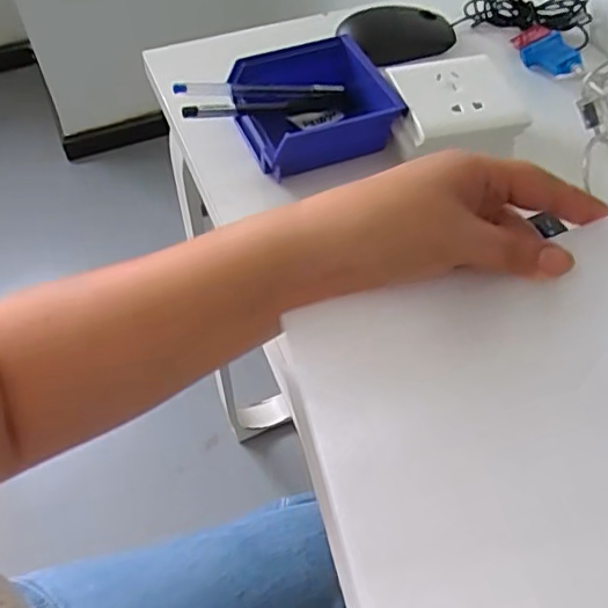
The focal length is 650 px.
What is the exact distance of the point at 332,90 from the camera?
53.3cm

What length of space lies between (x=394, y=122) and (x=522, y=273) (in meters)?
0.219

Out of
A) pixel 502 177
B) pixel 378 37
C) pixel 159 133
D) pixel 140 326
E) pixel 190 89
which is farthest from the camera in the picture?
pixel 159 133

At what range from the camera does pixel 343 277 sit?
0.994 feet

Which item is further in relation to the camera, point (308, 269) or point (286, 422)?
point (286, 422)

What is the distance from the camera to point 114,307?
0.327 meters

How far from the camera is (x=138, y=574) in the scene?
51.5 cm

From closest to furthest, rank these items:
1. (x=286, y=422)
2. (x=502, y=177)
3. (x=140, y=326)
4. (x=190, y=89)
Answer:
(x=502, y=177) < (x=140, y=326) < (x=190, y=89) < (x=286, y=422)

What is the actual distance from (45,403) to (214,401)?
2.532 feet

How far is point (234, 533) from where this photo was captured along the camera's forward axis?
22.24 inches

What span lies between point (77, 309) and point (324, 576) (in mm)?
327

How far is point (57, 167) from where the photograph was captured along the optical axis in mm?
1573

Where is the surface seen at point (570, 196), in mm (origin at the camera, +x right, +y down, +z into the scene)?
(125, -51, 306)

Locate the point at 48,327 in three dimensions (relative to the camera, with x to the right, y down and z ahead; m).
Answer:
(-0.132, 0.012, 0.334)

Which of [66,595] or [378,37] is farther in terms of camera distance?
[378,37]

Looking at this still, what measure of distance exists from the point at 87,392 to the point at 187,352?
0.059 metres

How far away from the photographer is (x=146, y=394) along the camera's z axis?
34.5cm

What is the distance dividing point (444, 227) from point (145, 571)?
0.381 m

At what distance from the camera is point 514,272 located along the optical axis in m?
0.303

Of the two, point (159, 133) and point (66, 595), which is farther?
point (159, 133)

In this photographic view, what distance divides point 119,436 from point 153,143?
719mm

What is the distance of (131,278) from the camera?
0.324 metres

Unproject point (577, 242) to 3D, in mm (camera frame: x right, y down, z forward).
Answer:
(128, -29, 307)
